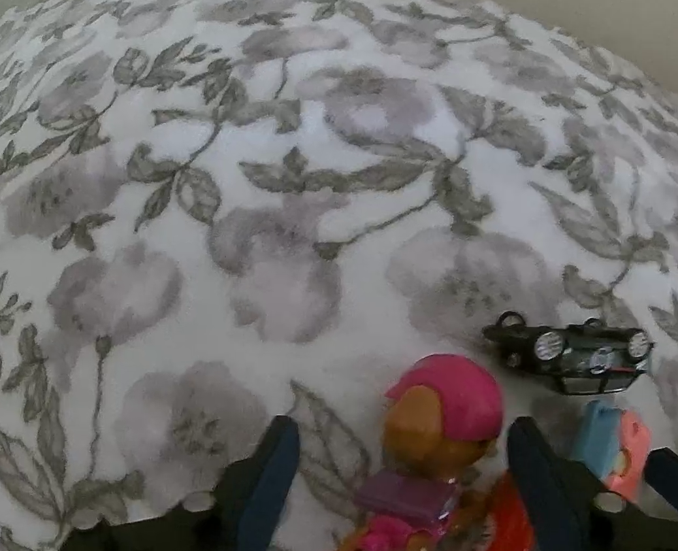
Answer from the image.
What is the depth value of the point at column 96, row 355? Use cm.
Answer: about 14.3 centimetres
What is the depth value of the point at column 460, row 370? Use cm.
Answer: about 11.6 centimetres
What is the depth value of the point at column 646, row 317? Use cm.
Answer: about 16.1 centimetres
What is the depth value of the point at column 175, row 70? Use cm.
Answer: about 21.6 centimetres
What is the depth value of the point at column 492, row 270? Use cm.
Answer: about 16.6 centimetres
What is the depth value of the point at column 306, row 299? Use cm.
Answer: about 15.7 centimetres
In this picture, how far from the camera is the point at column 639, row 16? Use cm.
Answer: about 25.0 centimetres
